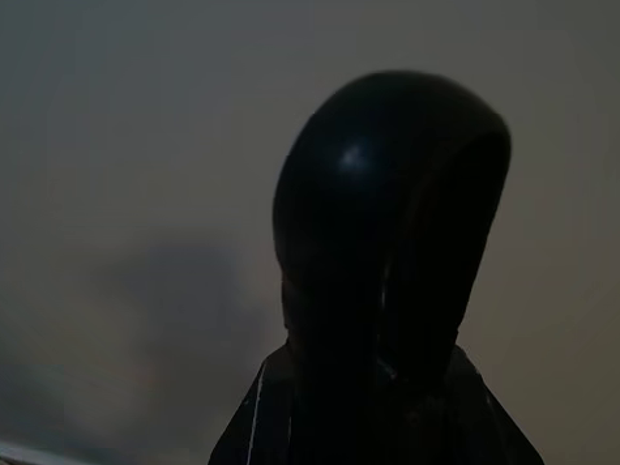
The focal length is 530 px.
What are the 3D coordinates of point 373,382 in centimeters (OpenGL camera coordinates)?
(0.7, -1.7, -6.0)

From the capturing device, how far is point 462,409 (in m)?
0.07

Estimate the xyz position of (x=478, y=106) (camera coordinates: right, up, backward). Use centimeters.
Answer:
(1.9, 1.4, -6.0)

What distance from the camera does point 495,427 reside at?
2.78 inches

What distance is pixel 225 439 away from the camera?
0.07 metres

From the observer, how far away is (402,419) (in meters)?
0.07

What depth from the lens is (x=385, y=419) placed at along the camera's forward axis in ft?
0.21

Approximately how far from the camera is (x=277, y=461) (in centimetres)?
6.7

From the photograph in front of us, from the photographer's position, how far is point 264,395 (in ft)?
0.25

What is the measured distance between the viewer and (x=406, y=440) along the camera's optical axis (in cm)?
6.7

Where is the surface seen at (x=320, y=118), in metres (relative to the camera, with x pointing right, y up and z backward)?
(0.001, 0.013, -0.061)

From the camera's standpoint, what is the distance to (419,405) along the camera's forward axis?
0.219ft
